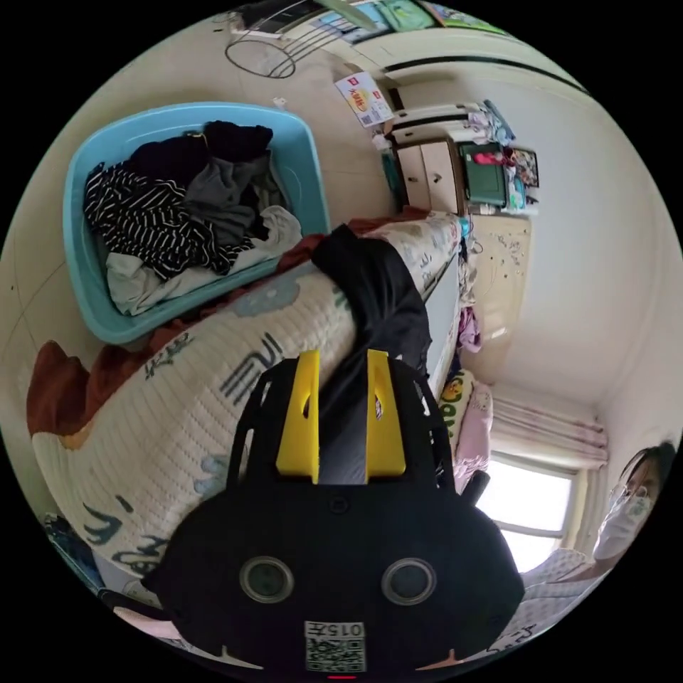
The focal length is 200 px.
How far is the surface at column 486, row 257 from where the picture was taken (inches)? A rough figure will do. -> About 59 in.
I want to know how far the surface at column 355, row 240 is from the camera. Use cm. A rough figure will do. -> 33 cm, roughly.
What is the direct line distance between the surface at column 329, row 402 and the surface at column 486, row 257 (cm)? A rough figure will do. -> Somewhere around 210 cm.
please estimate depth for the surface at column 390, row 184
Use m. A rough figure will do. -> Around 1.20 m.
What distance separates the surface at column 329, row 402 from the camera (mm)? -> 259 mm or so.
